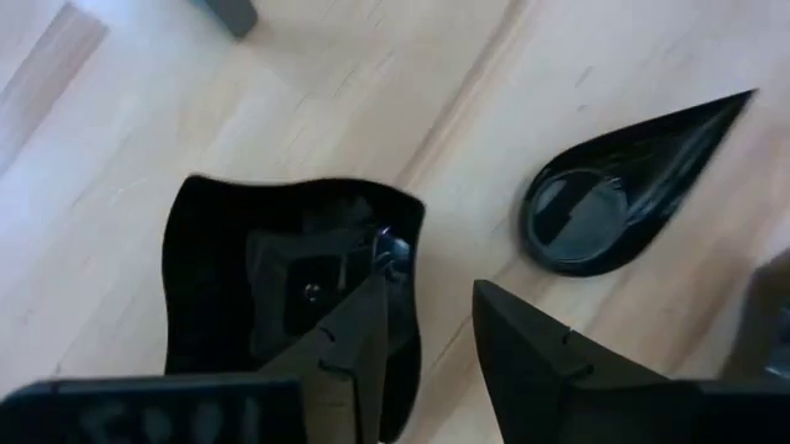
[request] What's the approach-axis offset to the teardrop plate at column 617, row 185 from the fingertips? Answer in a sentence.
[reply] The teardrop plate at column 617, row 185 lies ahead of the gripper tips, along the gripper axis, by 6.7cm.
[request] State whether the square plate at column 284, row 284 appears left or right of the gripper. Answer in a sentence.
[reply] Aligning the TCP with the square plate at column 284, row 284 requires a shift to the left.
[request] From the fingertips, how far forward (along the gripper axis) is the square plate at column 284, row 284? Answer in a sentence.
[reply] Depth-wise, along the approach, the square plate at column 284, row 284 lies in front of the fingers by 4.1cm.
[request] For alignment with the teardrop plate at column 617, row 185, would you move the gripper left or right? Answer in a sentence.
[reply] Relative to the gripper, the teardrop plate at column 617, row 185 is on the right.
[request] Vertically, in the tool's frame, how far is it from the tool tip's line to the teardrop plate at column 617, row 185? Answer in a sentence.
[reply] The vertical component of the teardrop plate at column 617, row 185's offset from the gripper axis, in the wrist image, is 1.4cm up.
